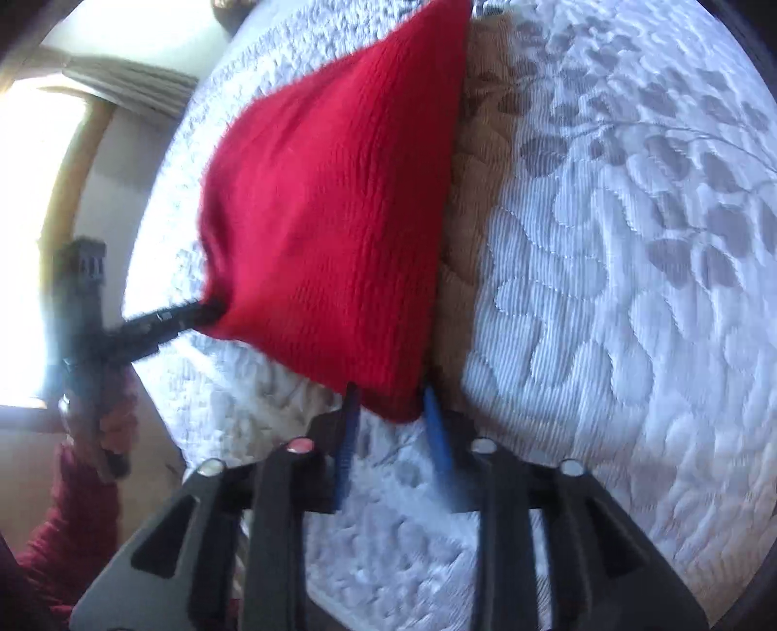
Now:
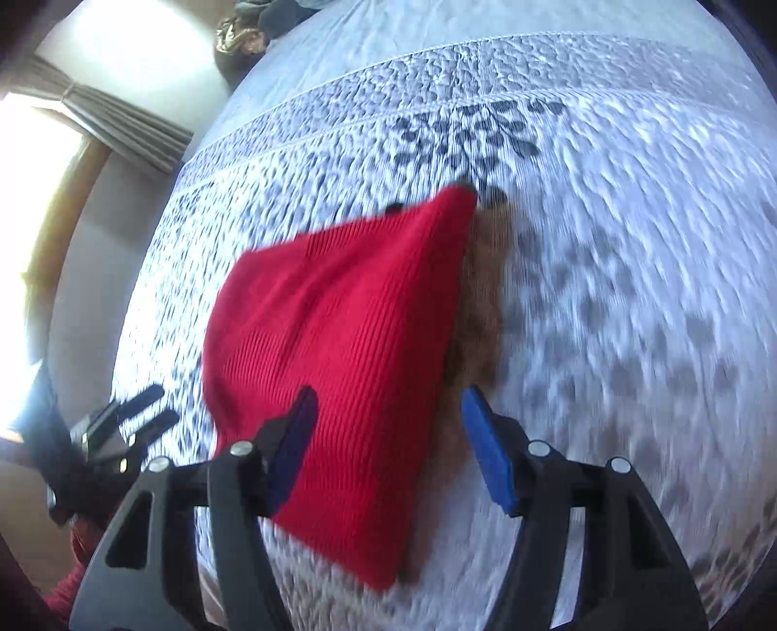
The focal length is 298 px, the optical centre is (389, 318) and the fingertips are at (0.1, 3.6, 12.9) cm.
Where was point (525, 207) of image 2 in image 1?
[520, 11]
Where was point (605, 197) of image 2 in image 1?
[594, 4]
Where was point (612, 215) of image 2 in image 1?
[600, 12]
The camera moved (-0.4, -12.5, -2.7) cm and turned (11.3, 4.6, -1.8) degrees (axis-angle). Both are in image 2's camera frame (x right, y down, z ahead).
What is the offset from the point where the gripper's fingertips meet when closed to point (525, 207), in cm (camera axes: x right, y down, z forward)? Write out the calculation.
In image 1: (520, 11)
Lens distortion: too large to triangulate
Depth by eye ≈ 19.3 cm
Right of the camera ≈ 10.0 cm
Down from the camera ≈ -8.3 cm
Offset = (right, down, depth) - fingertips = (10.0, -8.3, 19.3) - (0.1, 3.6, 12.9) = (9.9, -11.9, 6.4) cm
Between the fingers? no
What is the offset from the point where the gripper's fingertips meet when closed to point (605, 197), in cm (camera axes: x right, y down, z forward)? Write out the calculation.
In image 1: (594, 4)
Lens distortion: too large to triangulate
Depth by eye ≈ 16.1 cm
Right of the camera ≈ 15.8 cm
Down from the camera ≈ -8.8 cm
Offset = (right, down, depth) - fingertips = (15.8, -8.8, 16.1) - (0.1, 3.6, 12.9) = (15.7, -12.4, 3.2) cm
Between the fingers? no
